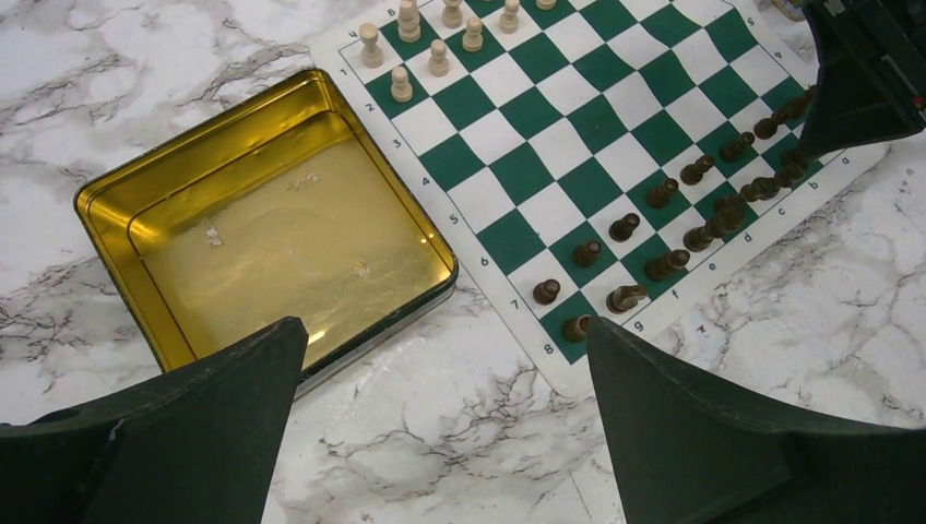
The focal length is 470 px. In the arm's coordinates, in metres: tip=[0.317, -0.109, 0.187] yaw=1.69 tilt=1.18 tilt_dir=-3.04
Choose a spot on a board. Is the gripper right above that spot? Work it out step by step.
Board: at (546, 142)
Where the gripper would land: (443, 375)
Gap right in the picture ≈ 0.075 m
Gap up in the picture ≈ 0.170 m
Picture right, in the arm's axes = (cos(yaw), sin(yaw)) = (cos(1.69), sin(1.69)) = (-0.119, 0.993)
Picture up, in the arm's axes = (-sin(yaw), cos(yaw)) = (-0.993, -0.119)
Move = gap right · picture right + gap up · picture up = 0.075 · (-0.119, 0.993) + 0.170 · (-0.993, -0.119) = (-0.178, 0.054) m
Goal = tip + move = (0.317, -0.109) + (-0.178, 0.054) = (0.139, -0.055) m
Distance to move = √((-0.178)² + 0.054²) = 0.186 m
Lined up (within 0.02 m)? 0.186 ≥ 0.02, so no
